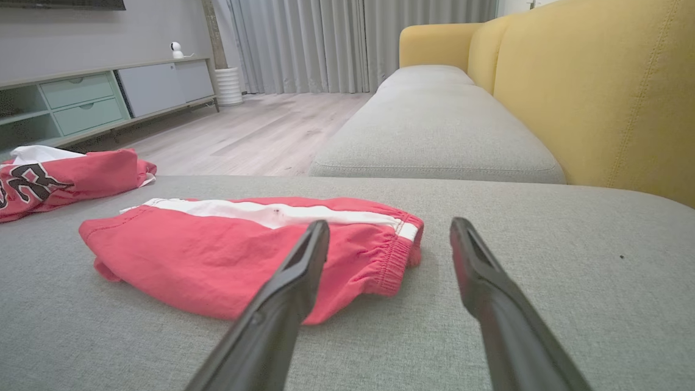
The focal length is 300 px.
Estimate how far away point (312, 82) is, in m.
3.760
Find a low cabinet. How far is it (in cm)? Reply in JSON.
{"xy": [86, 100], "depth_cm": 172.7}
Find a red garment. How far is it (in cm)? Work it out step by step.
Location: (238, 253)
Endpoints: (96, 258), (419, 262)
Span in pixels = √((419 - 96)² + (262 - 258)²) = 323 px
Actual span ≈ 28.1 cm
Depth = focal length · actual span / span in pixels = 300 · 28.1 / 323 = 26.1 cm
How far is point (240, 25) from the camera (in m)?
3.541
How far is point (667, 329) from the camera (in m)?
0.207
